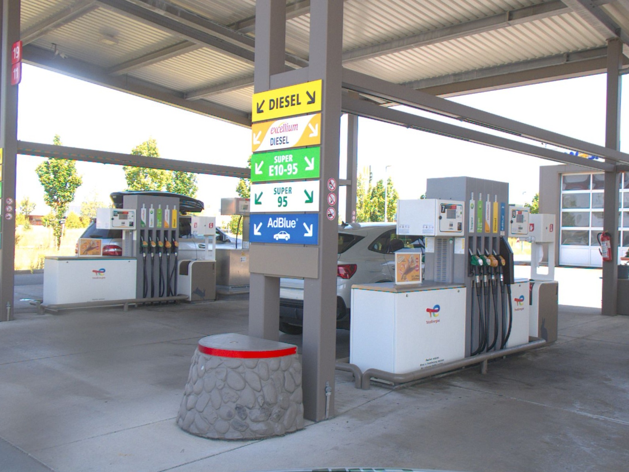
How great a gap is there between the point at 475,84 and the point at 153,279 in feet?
27.4

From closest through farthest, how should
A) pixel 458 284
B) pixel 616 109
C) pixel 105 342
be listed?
1. pixel 458 284
2. pixel 105 342
3. pixel 616 109

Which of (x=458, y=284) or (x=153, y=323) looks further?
(x=153, y=323)

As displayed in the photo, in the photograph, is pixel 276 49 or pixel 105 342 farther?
pixel 105 342

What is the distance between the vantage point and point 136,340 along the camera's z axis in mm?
8511

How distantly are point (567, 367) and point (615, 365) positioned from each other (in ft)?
1.84

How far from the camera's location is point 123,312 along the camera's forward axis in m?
11.1

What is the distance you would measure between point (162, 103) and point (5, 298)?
31.4 feet

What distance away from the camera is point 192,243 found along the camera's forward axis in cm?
1442

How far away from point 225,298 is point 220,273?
521 millimetres

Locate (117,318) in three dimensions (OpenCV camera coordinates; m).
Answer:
(-3.23, 1.28, 10.50)

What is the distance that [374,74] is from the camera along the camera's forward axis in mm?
5327

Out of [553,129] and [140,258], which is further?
[140,258]

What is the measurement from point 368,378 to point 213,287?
742cm

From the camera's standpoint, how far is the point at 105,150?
11.0 metres

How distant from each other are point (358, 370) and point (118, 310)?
660 centimetres

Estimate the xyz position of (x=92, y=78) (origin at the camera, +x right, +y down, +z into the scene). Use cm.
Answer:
(-581, -394, 1678)

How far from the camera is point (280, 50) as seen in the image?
552 cm

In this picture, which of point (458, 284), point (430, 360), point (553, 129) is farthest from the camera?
point (553, 129)

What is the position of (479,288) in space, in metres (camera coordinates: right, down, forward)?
(1.79, 0.54, 6.88)

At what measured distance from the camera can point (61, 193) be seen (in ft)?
103

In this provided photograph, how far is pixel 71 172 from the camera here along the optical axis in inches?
1231

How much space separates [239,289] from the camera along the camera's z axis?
13.4 metres
